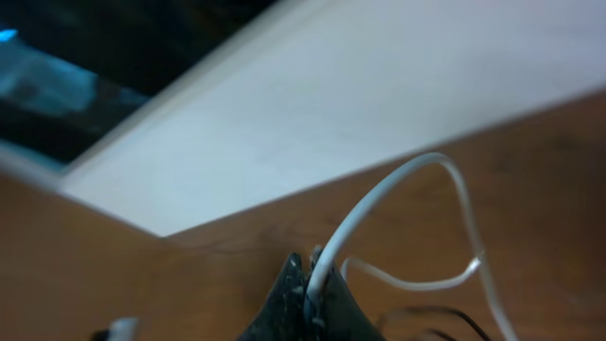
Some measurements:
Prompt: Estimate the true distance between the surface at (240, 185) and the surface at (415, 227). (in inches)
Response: About 16.7 inches apart.

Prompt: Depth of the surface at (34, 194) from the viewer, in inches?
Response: Around 32.4 inches.

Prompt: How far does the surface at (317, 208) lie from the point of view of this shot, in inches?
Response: 27.6 inches, roughly.

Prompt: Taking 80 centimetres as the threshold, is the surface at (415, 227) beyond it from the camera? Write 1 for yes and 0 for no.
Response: 0

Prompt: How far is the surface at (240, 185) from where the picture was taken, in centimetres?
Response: Looks like 77.1 centimetres.

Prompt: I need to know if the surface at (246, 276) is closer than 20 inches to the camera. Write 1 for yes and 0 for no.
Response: 0

